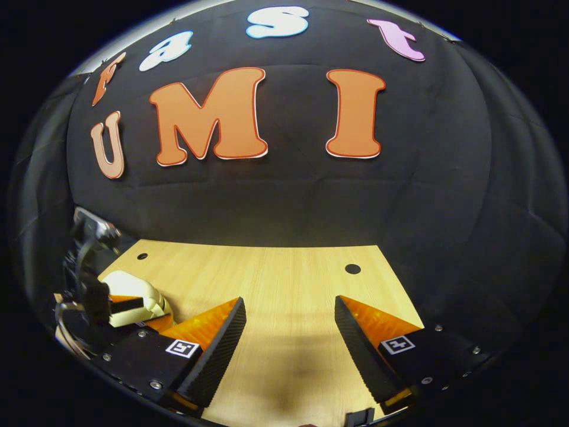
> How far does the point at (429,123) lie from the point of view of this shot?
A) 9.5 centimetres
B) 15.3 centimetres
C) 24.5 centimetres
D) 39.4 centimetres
D
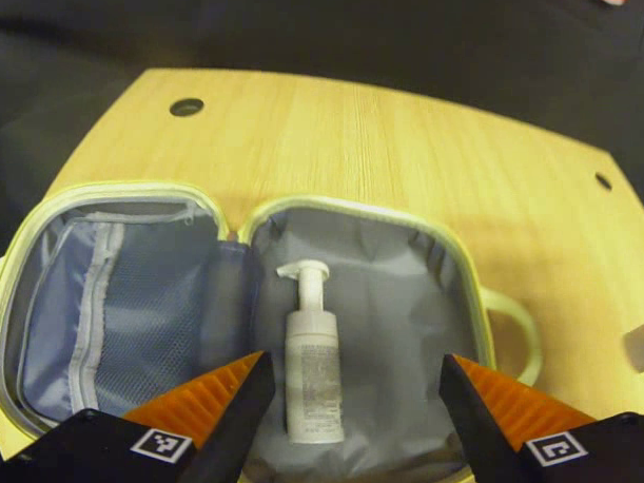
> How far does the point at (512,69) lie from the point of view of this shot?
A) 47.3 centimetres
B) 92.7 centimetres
A
